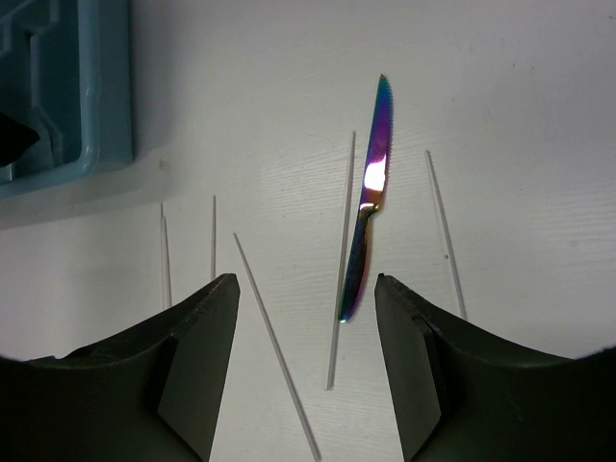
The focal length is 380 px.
[request] Please tell me the depth of the knife at x=369, y=193 as seen from the camera.
A. 153 mm
B. 326 mm
[reply] B. 326 mm
[request] is the spot at x=576, y=183 closer than 200 mm to the camera
A. Yes
B. No
[reply] B. No
[request] The spot at x=364, y=385 vs the spot at x=111, y=47, which is nearer the lens?
A. the spot at x=364, y=385
B. the spot at x=111, y=47
[reply] A. the spot at x=364, y=385
[request] Of the spot at x=275, y=101 and the spot at x=430, y=21, which lies nearer to the camera?
A. the spot at x=430, y=21
B. the spot at x=275, y=101
[reply] A. the spot at x=430, y=21
[request] Can you tell how far the spot at x=551, y=236 is from the camera?
A. 262 mm
B. 521 mm
[reply] A. 262 mm
